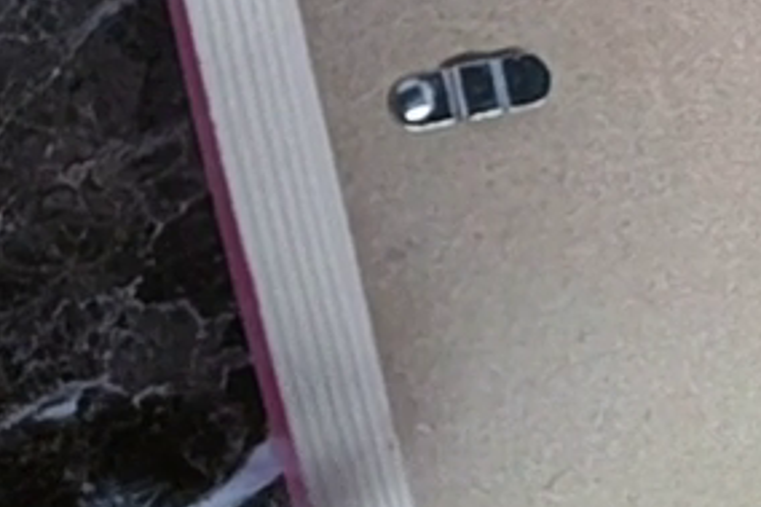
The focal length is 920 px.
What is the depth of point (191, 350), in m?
0.132
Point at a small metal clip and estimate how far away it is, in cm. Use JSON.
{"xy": [470, 89], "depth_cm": 13.6}
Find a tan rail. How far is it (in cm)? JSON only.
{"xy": [250, 92], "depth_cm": 12.8}
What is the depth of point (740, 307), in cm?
14.9
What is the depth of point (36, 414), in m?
0.126
